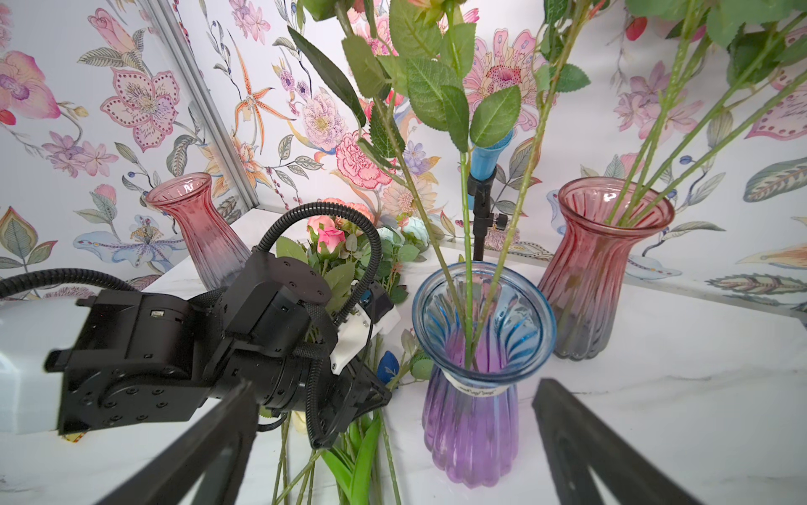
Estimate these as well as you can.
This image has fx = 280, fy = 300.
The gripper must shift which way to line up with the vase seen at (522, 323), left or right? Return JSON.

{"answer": "right"}

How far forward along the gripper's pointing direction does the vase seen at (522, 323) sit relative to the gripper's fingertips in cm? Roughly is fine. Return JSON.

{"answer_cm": 11}

